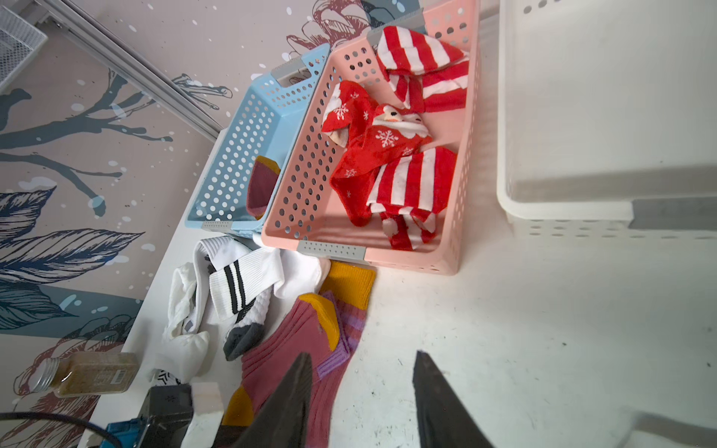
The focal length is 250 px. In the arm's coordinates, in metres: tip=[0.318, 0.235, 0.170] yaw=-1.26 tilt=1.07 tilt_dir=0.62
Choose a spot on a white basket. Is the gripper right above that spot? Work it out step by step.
White basket: at (608, 67)
Going straight down, the gripper lands at: (450, 373)
Error right in the picture ≈ 0.195 m
Error up in the picture ≈ 0.244 m
Picture right, in the arm's axes = (cos(yaw), sin(yaw)) = (cos(-1.26), sin(-1.26)) = (0.306, -0.952)
Picture up, in the arm's axes = (-sin(yaw), cos(yaw)) = (0.952, 0.306)
Move = error right × picture right + error up × picture up = 0.195 × (0.306, -0.952) + 0.244 × (0.952, 0.306) = (0.292, -0.111) m
New position = tip + move = (0.318, 0.235) + (0.292, -0.111) = (0.610, 0.124) m
Distance to move = √(0.292² + (-0.111)²) = 0.312 m
Lined up (within 0.02 m)? 0.312 ≥ 0.02, so no
